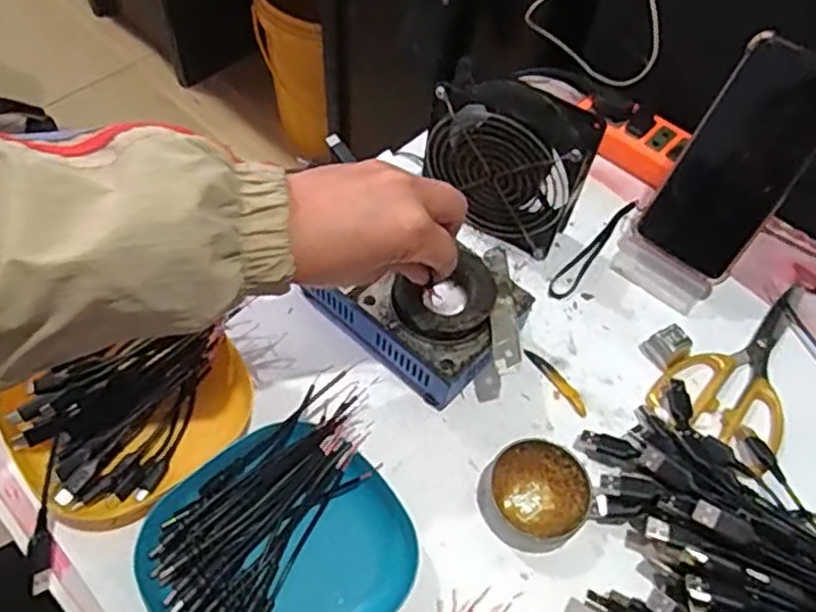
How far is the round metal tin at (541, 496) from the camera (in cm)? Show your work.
Opposite edges: (476, 495), (593, 495)
Real span ≈ 7.4 cm
Span in the image = 593 − 476 = 117 px
Focal length ≈ 700 px
Depth = focal length × real span ÷ span in the image = 700 × 7.4 ÷ 117 = 44.3 cm
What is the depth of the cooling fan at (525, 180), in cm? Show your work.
Opposite edges: (431, 123), (581, 190)
Real span ≈ 12.7 cm
Span in the image = √((581 − 431)² + (190 − 123)²) = 164 px
Depth = focal length × real span ÷ span in the image = 700 × 12.7 ÷ 164 = 54.2 cm
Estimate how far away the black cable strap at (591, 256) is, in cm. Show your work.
Opposite edges: (636, 205), (548, 295)
Real span ≈ 10.2 cm
Span in the image = √((636 − 548)² + (295 − 205)²) = 126 px
Depth = focal length × real span ÷ span in the image = 700 × 10.2 ÷ 126 = 56.7 cm
